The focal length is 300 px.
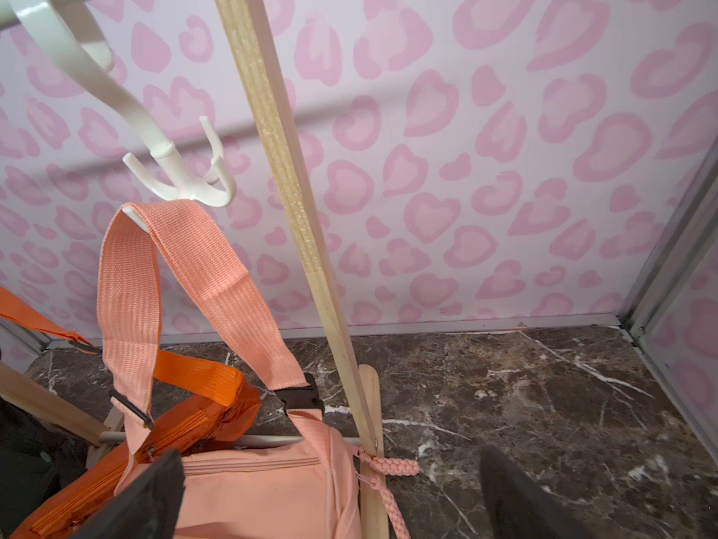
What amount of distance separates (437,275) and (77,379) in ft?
2.327

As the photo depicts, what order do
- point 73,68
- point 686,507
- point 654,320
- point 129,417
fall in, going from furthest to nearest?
point 654,320
point 686,507
point 129,417
point 73,68

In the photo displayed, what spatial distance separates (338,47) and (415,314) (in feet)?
1.290

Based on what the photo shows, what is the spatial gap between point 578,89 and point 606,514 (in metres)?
0.407

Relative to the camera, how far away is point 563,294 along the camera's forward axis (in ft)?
1.662

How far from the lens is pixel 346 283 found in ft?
1.684

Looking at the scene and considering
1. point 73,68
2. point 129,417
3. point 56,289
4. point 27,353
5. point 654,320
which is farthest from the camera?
point 27,353

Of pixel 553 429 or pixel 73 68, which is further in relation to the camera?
pixel 553 429

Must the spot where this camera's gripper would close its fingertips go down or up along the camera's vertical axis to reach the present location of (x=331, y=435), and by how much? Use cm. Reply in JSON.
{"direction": "down", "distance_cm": 10.8}

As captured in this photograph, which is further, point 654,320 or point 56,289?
point 56,289

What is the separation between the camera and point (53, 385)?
0.539 metres

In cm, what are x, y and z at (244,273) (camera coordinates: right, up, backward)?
(-8.1, -0.3, -20.6)

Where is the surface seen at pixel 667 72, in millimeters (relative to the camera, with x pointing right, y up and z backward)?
(295, 177, -325)

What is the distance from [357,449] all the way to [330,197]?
0.305 m

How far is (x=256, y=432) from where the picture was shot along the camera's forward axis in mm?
434

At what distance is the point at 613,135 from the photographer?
0.361 meters

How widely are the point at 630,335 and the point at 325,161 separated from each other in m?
0.509

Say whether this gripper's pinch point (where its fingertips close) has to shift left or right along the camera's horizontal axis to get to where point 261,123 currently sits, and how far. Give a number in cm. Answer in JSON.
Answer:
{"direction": "left", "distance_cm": 4.1}

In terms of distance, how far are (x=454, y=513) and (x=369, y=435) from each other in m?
0.122

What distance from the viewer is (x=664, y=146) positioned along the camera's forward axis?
36.7 centimetres

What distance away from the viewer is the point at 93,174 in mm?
404

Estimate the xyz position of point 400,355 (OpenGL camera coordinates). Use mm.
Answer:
(64, -130, -495)

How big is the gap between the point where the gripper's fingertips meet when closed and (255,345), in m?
0.151

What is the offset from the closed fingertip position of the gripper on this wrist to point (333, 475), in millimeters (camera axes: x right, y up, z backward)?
(-21, -135, -197)

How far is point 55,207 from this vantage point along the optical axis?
437mm

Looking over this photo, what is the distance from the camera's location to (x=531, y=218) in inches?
16.80

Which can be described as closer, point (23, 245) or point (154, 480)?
point (154, 480)
